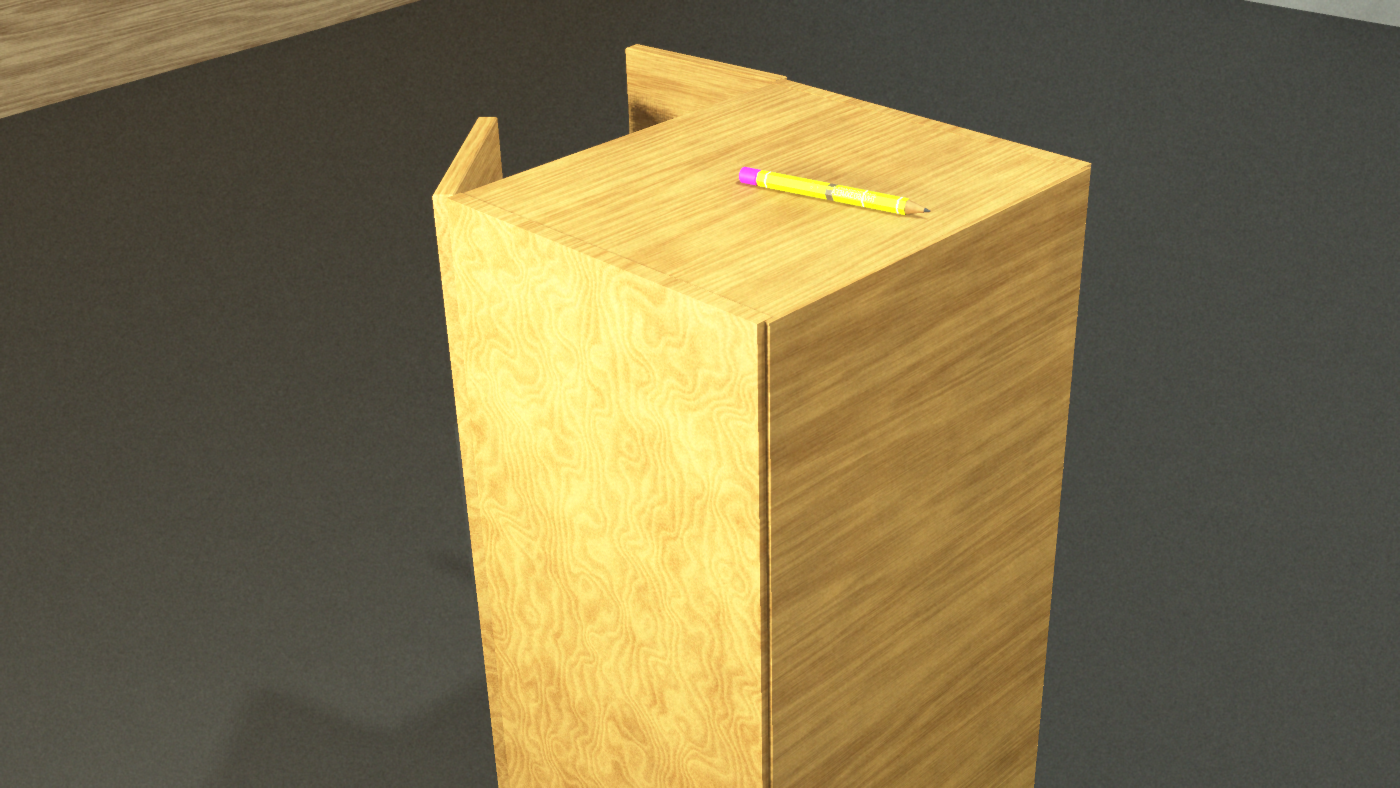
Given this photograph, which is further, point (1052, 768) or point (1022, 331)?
point (1052, 768)

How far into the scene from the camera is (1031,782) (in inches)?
52.03

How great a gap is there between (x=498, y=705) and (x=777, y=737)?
0.311 meters

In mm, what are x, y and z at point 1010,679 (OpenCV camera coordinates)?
(232, 213, 1234)

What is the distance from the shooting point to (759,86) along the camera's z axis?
1262mm

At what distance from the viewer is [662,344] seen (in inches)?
37.43

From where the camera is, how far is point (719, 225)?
3.303 feet

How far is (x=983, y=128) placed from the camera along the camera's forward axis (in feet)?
9.966

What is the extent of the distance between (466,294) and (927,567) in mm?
353

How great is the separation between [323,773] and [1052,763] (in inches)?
26.73

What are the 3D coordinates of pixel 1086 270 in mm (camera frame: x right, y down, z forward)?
(581, -186, 2480)

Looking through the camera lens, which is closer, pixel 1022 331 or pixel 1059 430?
pixel 1022 331

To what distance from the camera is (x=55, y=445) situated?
2100 millimetres

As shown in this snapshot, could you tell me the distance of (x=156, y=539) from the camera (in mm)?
1902

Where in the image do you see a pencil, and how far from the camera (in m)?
(830, 191), 1.031 m

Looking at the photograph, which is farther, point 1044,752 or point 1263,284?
point 1263,284

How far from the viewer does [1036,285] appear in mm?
1074

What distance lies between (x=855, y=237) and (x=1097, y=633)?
2.797 feet
